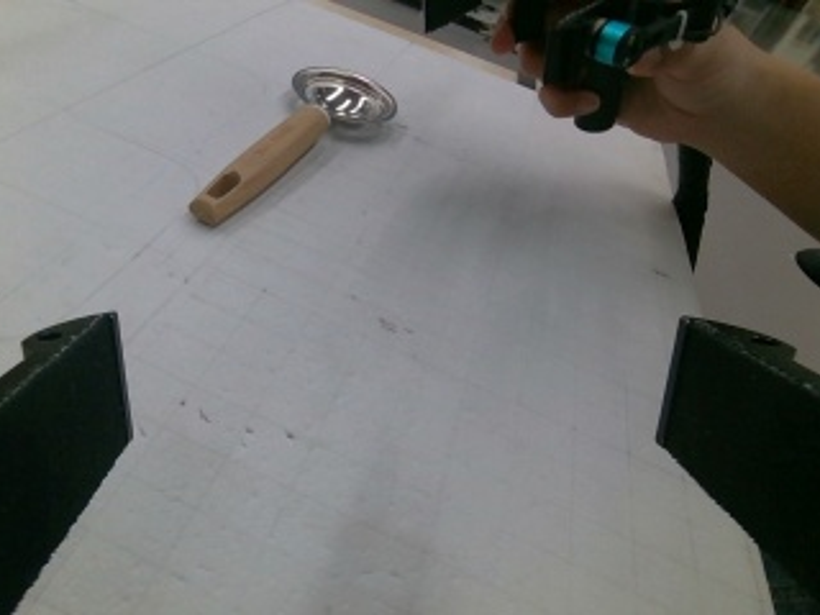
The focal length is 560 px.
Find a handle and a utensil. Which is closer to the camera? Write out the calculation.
Handle: at (267, 160), depth: about 29.3 cm
Utensil: at (347, 98), depth: about 37.9 cm
Compare the depths: 29.3 < 37.9
Closer to the camera: handle
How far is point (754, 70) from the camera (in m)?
0.299
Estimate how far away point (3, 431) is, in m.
0.065
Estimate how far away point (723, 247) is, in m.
1.739
